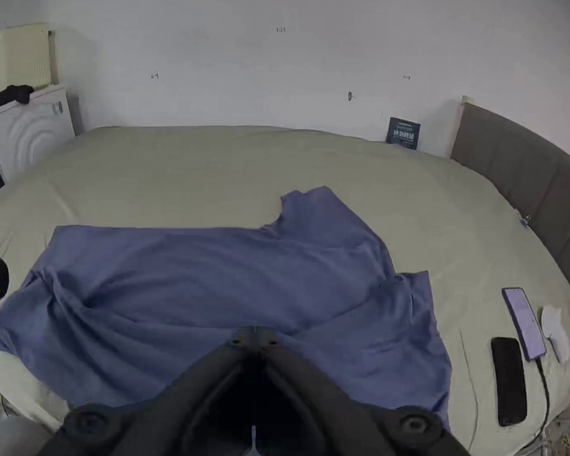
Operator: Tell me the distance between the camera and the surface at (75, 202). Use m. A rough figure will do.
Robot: 0.41
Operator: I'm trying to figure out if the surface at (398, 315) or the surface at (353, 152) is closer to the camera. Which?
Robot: surface at (398, 315)
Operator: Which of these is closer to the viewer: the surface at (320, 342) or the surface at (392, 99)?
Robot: surface at (320, 342)
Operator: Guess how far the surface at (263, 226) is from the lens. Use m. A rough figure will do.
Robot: 0.40
